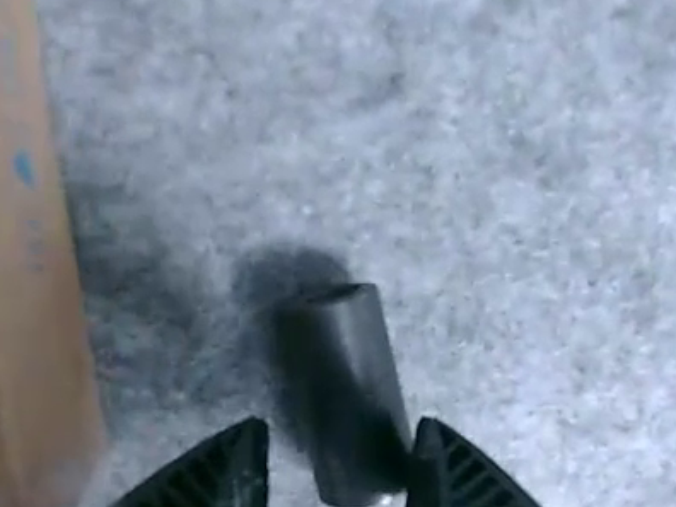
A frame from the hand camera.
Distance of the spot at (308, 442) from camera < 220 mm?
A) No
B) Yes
B)
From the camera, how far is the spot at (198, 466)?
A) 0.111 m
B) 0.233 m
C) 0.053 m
A)
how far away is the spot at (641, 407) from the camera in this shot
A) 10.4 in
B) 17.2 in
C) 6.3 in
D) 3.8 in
C)
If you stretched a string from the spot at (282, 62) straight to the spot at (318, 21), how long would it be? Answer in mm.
10 mm
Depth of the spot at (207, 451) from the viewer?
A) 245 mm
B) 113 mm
B)
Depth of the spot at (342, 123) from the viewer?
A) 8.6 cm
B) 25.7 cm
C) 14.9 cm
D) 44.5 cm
C)
